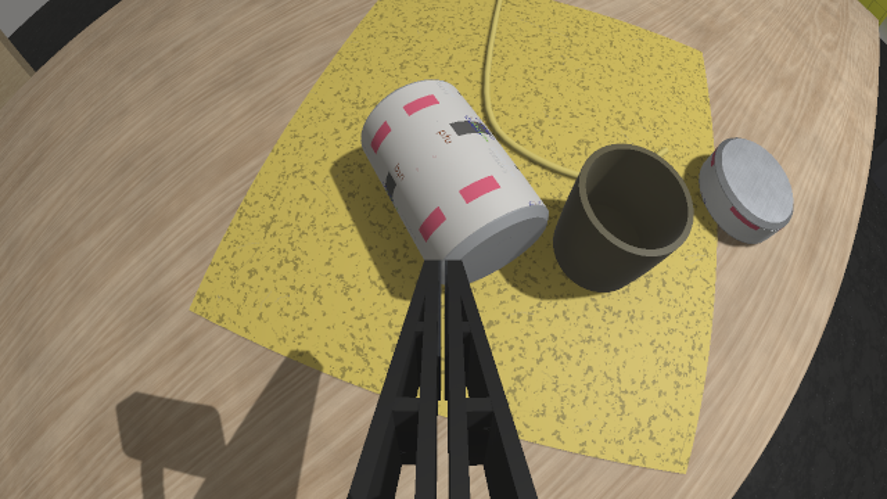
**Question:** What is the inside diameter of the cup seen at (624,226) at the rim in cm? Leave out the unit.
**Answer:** 6.3

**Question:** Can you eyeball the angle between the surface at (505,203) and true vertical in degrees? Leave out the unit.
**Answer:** 80

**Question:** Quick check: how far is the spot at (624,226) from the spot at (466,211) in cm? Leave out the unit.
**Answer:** 13.4

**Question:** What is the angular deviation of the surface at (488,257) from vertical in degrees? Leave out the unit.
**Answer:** 0

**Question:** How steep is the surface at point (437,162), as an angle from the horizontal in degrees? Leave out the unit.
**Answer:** 18

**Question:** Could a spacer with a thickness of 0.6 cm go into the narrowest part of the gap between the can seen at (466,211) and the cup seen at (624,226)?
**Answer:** yes

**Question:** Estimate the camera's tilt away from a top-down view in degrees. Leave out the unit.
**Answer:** 23

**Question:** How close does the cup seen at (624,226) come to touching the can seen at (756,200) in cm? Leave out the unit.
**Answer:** 7.0

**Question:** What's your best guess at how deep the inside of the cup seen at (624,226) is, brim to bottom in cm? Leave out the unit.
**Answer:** 6.3

